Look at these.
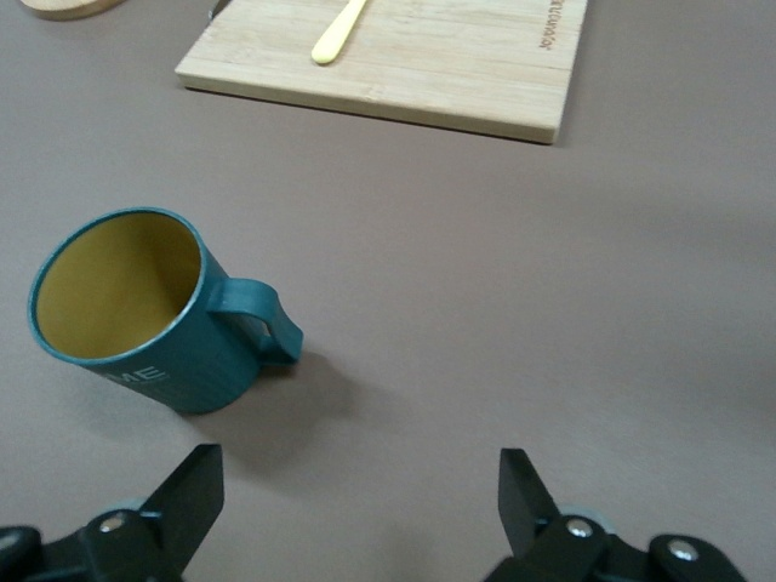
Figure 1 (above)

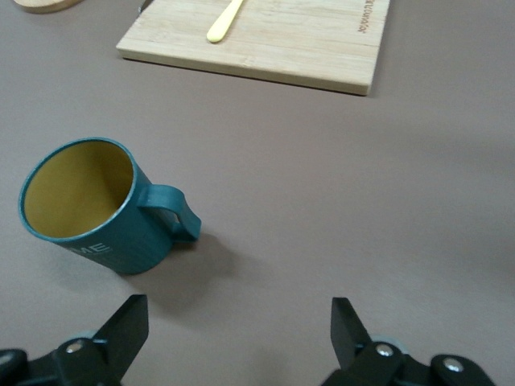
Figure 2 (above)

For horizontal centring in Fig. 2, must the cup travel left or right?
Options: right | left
right

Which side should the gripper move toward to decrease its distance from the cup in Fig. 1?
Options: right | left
left

